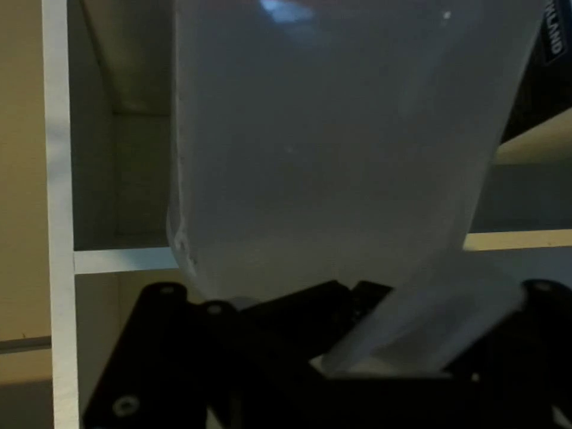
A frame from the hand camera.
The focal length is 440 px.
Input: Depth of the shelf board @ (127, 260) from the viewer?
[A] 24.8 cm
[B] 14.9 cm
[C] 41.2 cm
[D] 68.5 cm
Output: A
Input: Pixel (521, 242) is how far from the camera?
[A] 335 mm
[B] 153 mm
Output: A
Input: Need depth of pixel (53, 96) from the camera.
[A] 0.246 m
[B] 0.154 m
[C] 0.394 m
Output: A
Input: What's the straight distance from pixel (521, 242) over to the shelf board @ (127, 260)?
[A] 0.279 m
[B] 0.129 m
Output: A
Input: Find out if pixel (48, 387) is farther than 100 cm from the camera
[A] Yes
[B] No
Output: B
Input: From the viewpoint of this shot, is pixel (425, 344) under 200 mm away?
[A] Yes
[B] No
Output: A
